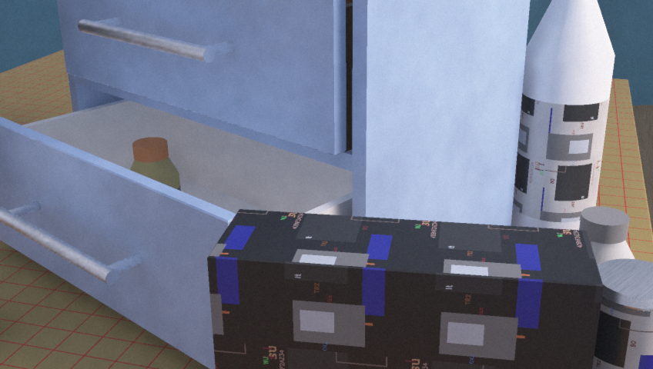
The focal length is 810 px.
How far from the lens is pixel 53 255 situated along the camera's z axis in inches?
27.22

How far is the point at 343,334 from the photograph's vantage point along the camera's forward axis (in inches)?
16.49

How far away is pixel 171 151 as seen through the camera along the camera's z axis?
35.15 inches

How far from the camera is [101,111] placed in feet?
2.669

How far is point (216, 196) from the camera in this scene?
85.2 centimetres

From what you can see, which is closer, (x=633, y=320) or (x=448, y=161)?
(x=633, y=320)

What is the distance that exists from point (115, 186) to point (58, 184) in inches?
3.37

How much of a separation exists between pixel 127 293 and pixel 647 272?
37.5 centimetres

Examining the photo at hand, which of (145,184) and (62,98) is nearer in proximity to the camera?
(145,184)

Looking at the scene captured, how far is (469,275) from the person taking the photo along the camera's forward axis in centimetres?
39.4

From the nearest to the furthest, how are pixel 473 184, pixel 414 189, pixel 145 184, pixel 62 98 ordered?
pixel 145 184 → pixel 414 189 → pixel 473 184 → pixel 62 98

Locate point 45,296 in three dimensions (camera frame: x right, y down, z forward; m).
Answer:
(-0.242, 0.096, 0.693)

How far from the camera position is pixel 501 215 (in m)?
0.730

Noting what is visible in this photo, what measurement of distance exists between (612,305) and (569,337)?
0.142 feet

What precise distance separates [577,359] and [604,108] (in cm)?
35.5

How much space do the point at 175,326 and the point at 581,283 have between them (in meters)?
0.309

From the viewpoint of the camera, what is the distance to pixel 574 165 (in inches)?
27.79

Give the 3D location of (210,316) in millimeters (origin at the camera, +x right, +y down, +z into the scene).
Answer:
(-79, 90, 547)

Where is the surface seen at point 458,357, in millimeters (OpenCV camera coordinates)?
(67, 89, 412)

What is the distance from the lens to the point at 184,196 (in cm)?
54.0

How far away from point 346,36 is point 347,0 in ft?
0.864

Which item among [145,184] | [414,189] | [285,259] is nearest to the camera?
[285,259]

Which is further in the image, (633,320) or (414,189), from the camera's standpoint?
(414,189)
